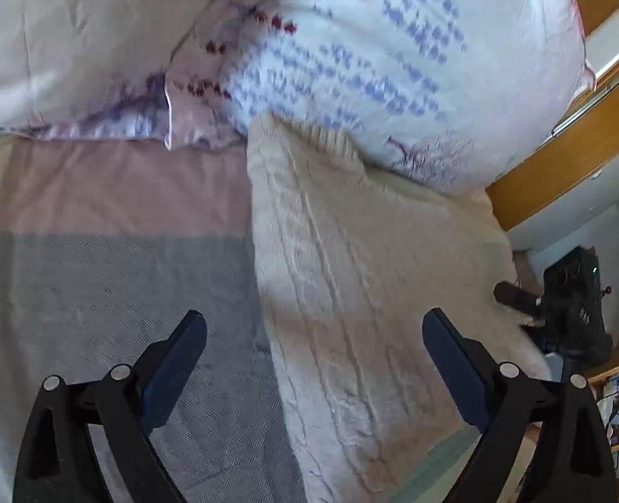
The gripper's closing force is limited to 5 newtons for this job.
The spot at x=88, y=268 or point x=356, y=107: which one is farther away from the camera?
point x=356, y=107
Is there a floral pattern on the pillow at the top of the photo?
Yes, the pillow has a pattern of small flowers on it.
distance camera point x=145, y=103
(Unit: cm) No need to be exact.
approx. 15 centimetres
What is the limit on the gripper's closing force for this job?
The closing force is limited to 5 newtons.
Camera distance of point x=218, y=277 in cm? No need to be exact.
approx. 15 centimetres
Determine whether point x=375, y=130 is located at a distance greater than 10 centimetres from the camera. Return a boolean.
true
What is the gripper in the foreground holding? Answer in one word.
Nothing
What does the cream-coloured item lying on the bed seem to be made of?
It seems to be made of knitted fabric.
